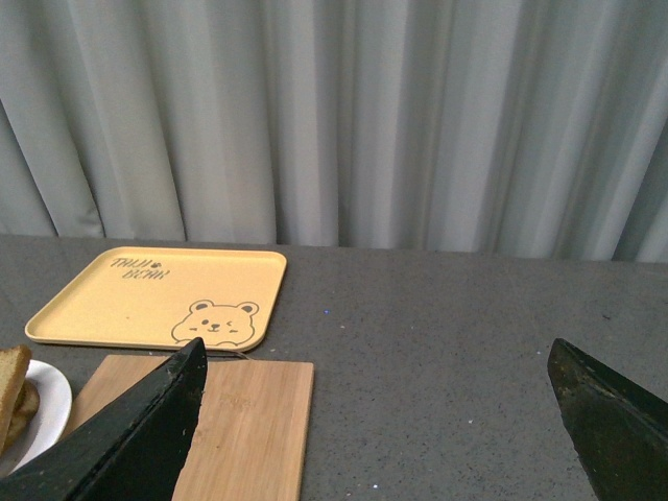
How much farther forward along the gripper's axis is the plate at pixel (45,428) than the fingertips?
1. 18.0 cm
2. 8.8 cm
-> 1
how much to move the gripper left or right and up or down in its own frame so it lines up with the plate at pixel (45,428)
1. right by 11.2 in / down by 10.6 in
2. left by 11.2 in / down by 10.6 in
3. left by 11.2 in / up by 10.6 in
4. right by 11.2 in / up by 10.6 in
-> 2
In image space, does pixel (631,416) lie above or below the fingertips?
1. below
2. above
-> 1
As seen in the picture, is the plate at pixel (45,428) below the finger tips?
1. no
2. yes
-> 2
